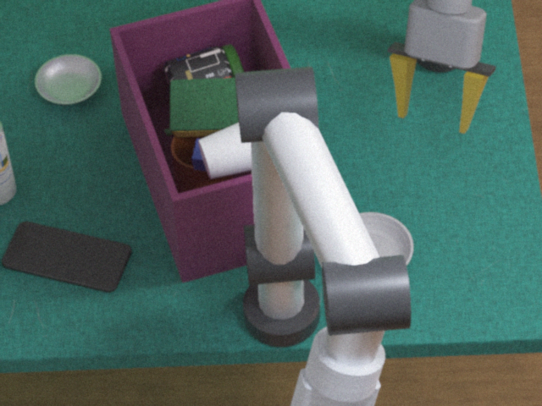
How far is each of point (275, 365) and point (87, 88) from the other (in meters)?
0.712

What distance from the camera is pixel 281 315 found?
2.149m

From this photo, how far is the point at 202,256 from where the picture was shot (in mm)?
2205

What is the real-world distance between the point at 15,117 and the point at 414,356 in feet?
2.142

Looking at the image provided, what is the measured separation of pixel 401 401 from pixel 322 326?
0.737 m

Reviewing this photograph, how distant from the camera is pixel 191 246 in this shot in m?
2.181

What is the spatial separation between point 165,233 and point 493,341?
1.456 ft

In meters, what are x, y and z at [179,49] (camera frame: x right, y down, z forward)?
(-0.121, -0.204, 2.335)

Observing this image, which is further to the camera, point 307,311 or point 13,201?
point 13,201

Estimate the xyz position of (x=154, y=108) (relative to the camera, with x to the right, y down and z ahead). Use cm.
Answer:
(-16.0, -12.9, 241.0)

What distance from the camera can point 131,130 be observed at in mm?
2346

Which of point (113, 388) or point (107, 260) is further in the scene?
point (113, 388)

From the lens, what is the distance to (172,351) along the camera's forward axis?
7.127 feet

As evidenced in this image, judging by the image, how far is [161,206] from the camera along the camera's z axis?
88.17 inches

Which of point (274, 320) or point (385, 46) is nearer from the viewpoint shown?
point (274, 320)

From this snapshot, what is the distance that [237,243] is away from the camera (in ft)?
7.237

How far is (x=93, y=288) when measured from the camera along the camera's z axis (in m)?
2.230

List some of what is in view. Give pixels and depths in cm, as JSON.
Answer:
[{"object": "phone", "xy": [67, 256], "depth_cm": 225.5}, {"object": "sponge", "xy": [202, 106], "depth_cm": 223.6}]
